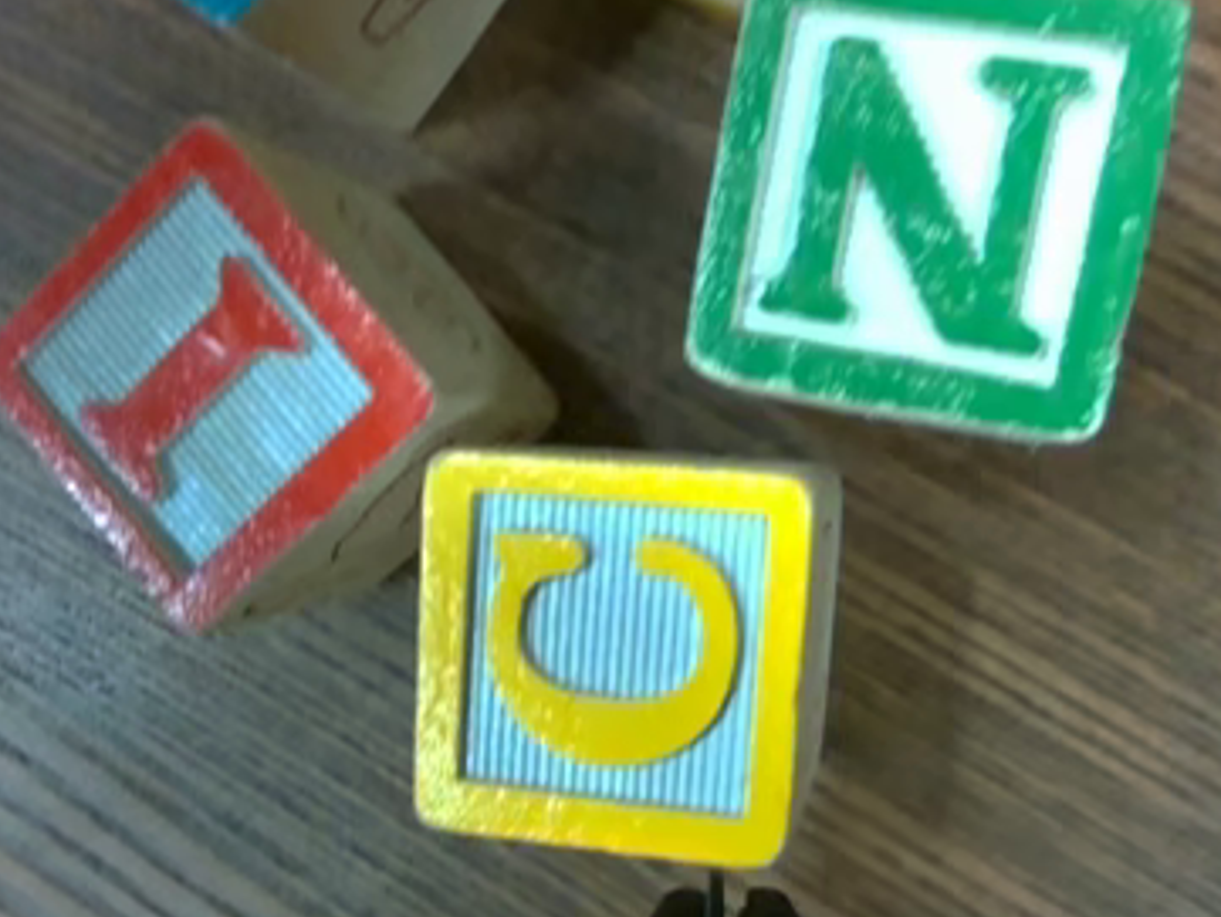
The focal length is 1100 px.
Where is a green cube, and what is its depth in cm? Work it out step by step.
Pixel: (952, 89)
Edge pixels: (722, 151), (1148, 227)
Apparent span = √((1148 − 722)² + (227 − 151)²) = 433 px
Real span ≈ 2.9 cm
Distance = focal length × real span / apparent span = 1100 × 2.9 / 433 = 7.4 cm
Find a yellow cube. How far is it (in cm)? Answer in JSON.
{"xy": [627, 573], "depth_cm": 7.4}
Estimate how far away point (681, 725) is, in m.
0.075
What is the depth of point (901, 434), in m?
0.106
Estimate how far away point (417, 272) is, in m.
0.099
